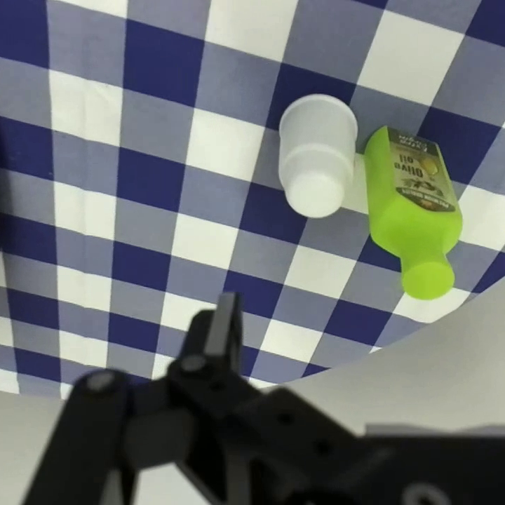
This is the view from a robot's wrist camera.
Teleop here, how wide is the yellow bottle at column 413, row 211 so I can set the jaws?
I'd put it at 4.0 cm.
